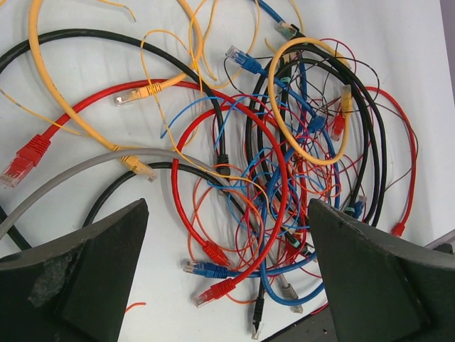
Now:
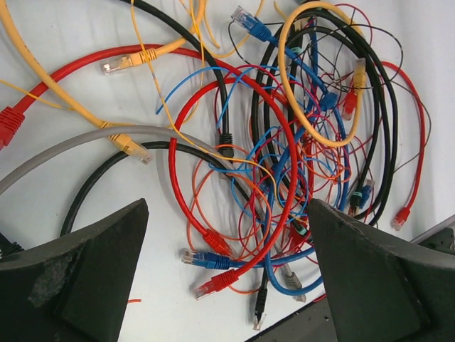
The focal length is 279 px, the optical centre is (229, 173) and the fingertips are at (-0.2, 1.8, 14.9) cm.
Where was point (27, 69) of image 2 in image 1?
[53, 103]
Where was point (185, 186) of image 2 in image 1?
[187, 201]
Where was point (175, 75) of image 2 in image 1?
[178, 105]
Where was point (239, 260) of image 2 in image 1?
[237, 270]
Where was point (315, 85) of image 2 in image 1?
[304, 110]
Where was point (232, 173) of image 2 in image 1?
[228, 189]
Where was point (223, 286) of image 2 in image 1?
[221, 293]
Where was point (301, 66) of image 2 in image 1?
[291, 94]
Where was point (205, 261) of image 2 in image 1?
[204, 270]
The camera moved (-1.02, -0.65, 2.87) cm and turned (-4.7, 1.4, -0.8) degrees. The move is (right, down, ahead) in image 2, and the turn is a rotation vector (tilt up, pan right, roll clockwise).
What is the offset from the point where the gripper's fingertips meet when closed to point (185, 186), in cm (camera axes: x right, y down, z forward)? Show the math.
In image 1: (187, 201)
Lens distortion: small
With the camera's turn undone = (187, 201) rotated by (4.7, -1.4, 0.8) degrees = (180, 177)
Shift in y = 177 - 186 = -9 px, too small to triangulate
Estimated depth ~ 24.9 cm
Right of the camera = (x - centre x) * depth / focal length = (185 - 229) * 24.9 / 279 = -3.9 cm
Down from the camera = (y - centre y) * depth / focal length = (186 - 173) * 24.9 / 279 = 1.2 cm
Offset = (right, down, depth) - fingertips = (-3.9, 1.2, 24.9) - (-0.2, 1.8, 14.9) = (-3.7, -0.6, 10.0) cm
Would the fingertips close on that exact spot? no
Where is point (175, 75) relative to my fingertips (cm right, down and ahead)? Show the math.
In image 1: (178, 105)
Lens distortion: small
With the camera's turn undone = (178, 105) rotated by (4.7, -1.4, 0.8) degrees = (171, 79)
Shift in x = 171 - 175 = -4 px, too small to triangulate
Estimated depth ~ 24.2 cm
Right of the camera = (x - centre x) * depth / focal length = (175 - 229) * 24.2 / 279 = -4.7 cm
Down from the camera = (y - centre y) * depth / focal length = (75 - 173) * 24.2 / 279 = -8.5 cm
Offset = (right, down, depth) - fingertips = (-4.7, -8.5, 24.2) - (-0.2, 1.8, 14.9) = (-4.5, -10.3, 9.3) cm
Would the fingertips close on that exact spot? no
